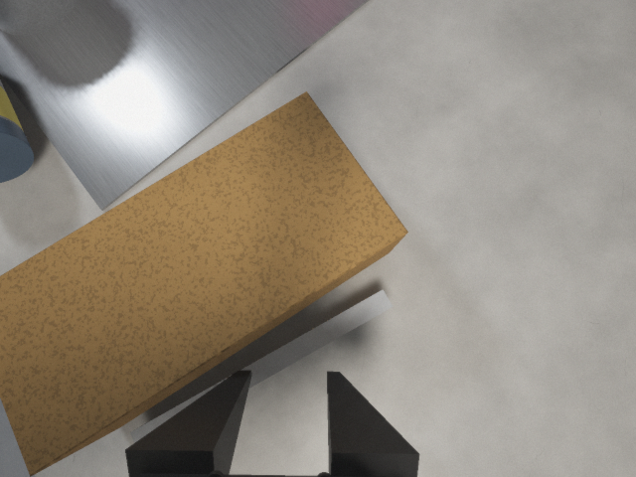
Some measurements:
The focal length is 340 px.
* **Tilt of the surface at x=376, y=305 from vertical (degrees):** 90
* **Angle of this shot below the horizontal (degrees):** 78
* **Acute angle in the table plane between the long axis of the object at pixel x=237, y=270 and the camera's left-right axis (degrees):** 32
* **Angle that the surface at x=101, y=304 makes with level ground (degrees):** 0
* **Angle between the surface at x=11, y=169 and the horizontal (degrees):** 90
